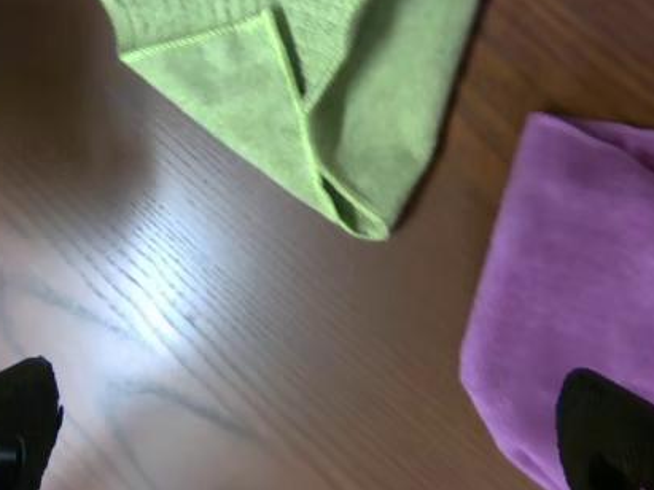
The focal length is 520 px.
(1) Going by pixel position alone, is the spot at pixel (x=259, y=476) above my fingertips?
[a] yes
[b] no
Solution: [b] no
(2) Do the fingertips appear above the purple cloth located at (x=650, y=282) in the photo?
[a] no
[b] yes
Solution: [a] no
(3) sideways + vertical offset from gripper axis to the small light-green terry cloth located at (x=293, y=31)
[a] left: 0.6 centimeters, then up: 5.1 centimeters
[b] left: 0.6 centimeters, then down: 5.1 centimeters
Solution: [a] left: 0.6 centimeters, then up: 5.1 centimeters
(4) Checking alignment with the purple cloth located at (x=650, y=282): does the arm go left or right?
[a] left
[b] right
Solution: [b] right
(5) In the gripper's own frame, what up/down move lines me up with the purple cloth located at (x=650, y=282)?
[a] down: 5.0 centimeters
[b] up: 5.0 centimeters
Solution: [a] down: 5.0 centimeters
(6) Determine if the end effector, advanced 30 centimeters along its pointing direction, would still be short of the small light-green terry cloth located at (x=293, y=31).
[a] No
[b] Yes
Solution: [a] No
